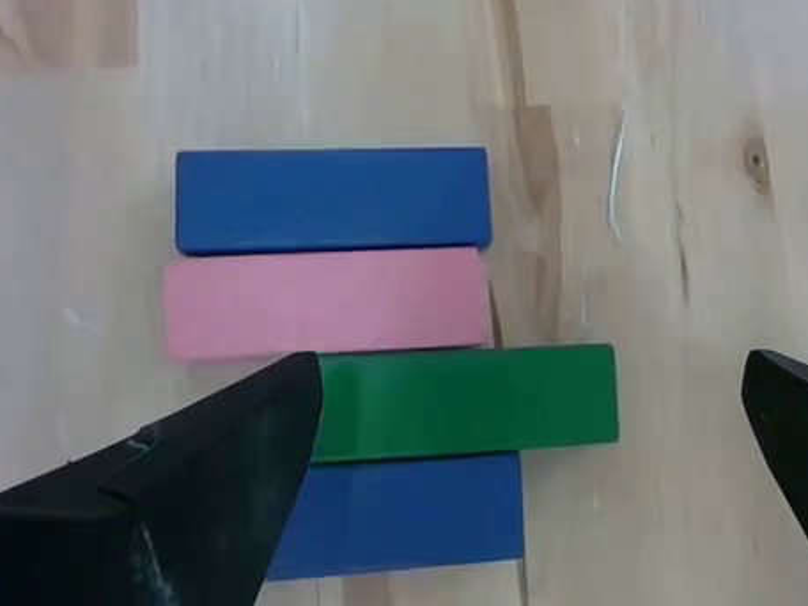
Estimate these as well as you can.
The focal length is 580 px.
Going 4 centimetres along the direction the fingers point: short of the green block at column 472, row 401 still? no
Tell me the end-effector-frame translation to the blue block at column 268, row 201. 6.3 centimetres left; 2.6 centimetres up; 3.9 centimetres forward
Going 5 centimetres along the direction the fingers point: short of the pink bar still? no
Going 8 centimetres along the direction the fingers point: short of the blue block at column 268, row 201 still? no
